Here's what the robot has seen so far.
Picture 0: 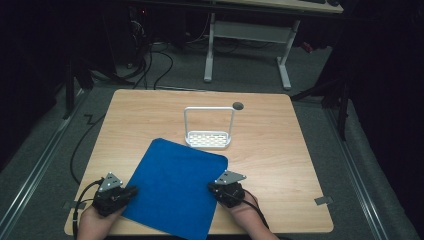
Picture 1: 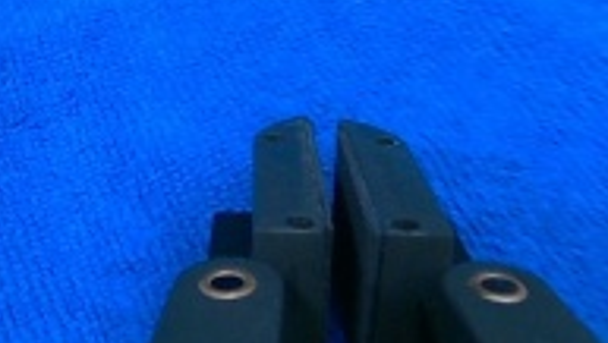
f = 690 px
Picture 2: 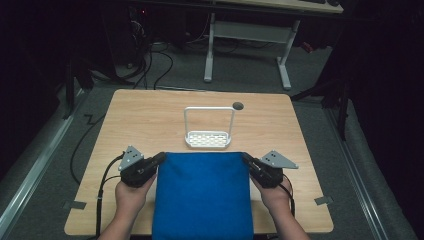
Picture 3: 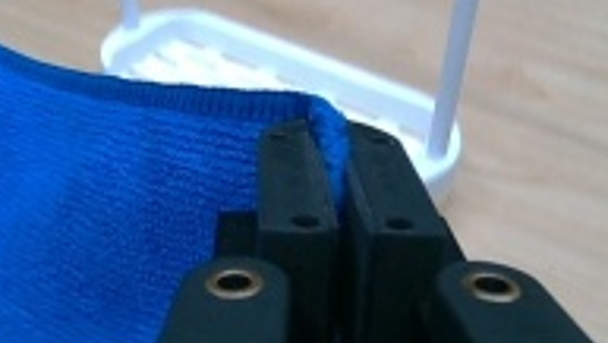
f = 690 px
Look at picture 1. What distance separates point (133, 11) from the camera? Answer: 0.139m
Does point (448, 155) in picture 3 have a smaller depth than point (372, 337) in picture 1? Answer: no
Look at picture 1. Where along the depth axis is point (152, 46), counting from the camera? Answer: 0.135m
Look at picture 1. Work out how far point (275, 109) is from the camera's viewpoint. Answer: 0.128m
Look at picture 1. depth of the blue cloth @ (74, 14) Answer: 0.138m
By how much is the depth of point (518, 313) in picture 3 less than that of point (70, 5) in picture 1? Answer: 0.072m
